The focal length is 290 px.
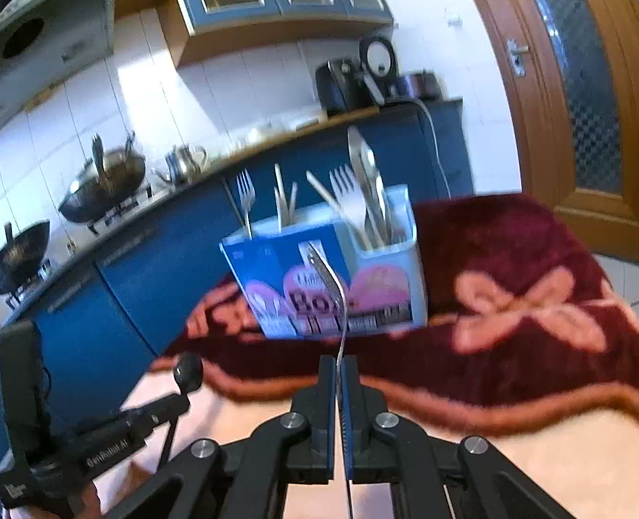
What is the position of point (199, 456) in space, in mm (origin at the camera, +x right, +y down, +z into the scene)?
(-32, 50, 58)

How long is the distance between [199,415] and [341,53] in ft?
5.777

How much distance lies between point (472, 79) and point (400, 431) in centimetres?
156.6

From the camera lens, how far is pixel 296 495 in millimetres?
141

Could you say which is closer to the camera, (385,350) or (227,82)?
(385,350)

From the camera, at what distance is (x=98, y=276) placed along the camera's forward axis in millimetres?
531

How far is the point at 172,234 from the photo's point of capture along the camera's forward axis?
629 millimetres

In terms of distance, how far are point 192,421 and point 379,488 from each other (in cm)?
19.3

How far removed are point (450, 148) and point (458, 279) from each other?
119.3 cm

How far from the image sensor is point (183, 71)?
0.953 meters

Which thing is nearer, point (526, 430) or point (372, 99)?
point (526, 430)

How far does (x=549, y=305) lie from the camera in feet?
0.716

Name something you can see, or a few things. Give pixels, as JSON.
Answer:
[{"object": "steel fork", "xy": [327, 275]}]

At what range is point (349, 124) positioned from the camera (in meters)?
0.870

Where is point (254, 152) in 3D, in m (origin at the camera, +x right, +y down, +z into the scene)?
(-0.165, -0.274, 0.690)

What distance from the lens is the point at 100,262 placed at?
0.530 metres

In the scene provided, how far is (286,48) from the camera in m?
1.182

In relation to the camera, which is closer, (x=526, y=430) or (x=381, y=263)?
(x=526, y=430)
